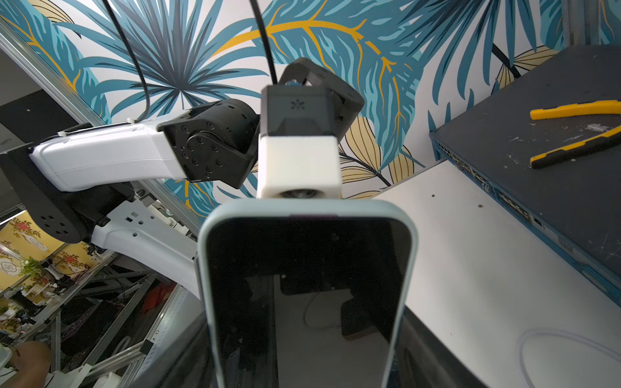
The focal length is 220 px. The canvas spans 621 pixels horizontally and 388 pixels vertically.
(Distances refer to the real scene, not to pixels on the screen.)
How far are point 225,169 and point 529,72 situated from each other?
2.095ft

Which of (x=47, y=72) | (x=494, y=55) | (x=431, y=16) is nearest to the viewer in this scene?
(x=431, y=16)

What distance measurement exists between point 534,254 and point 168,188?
0.81 metres

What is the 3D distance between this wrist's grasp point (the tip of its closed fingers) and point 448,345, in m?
0.28

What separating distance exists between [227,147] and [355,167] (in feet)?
1.59

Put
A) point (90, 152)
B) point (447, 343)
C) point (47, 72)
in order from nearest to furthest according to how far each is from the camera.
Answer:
point (90, 152), point (447, 343), point (47, 72)

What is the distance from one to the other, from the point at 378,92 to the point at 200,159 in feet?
1.50

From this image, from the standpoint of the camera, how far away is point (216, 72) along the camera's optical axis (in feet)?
1.65

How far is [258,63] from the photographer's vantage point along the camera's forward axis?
0.49 metres

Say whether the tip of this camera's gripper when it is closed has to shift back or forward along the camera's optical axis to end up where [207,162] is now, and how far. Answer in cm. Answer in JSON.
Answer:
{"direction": "forward", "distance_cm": 9.5}

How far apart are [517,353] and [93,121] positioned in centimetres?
88.9

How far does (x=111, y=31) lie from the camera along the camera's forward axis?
47.6 centimetres

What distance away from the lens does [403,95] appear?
51.4 cm

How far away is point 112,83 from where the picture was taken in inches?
20.76

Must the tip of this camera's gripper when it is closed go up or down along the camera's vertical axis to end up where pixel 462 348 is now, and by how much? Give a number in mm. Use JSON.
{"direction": "down", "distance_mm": 123}

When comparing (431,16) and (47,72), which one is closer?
(431,16)

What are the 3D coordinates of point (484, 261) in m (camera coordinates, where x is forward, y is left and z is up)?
(0.309, -0.255, -0.093)

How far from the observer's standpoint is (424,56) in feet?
1.56

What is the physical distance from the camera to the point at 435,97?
0.51 meters

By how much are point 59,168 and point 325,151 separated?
0.950 feet

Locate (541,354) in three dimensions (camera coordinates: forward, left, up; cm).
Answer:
(22.0, -23.8, -15.4)

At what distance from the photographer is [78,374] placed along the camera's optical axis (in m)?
0.70

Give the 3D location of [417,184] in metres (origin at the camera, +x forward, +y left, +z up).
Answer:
(0.501, -0.257, 0.015)

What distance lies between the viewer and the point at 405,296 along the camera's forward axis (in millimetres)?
78

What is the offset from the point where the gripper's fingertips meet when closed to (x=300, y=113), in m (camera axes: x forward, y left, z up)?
(0.002, 0.003, 0.083)

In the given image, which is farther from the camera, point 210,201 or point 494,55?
point 210,201

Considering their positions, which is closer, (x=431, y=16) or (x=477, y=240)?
(x=477, y=240)
